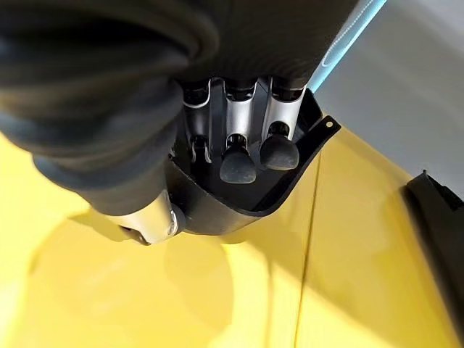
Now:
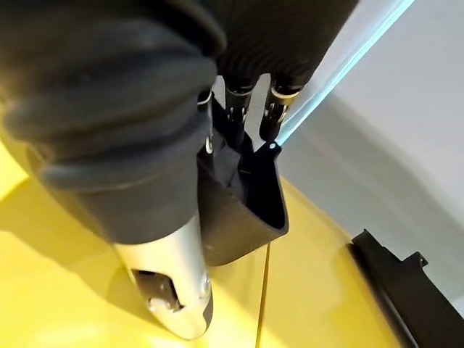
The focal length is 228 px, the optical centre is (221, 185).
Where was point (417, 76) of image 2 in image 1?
out of view
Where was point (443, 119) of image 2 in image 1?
out of view
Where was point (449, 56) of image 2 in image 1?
out of view
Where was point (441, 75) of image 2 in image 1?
out of view
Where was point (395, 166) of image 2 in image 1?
out of view
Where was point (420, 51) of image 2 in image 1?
out of view
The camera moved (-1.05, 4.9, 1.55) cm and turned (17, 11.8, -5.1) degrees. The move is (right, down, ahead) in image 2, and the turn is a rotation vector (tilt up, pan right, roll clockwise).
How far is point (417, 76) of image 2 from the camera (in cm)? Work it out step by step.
Match in image 1: out of view, so can't triangulate
Depth ≈ 56.8 cm
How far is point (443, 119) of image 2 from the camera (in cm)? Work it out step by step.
Match in image 1: out of view, so can't triangulate
Depth ≈ 55.5 cm
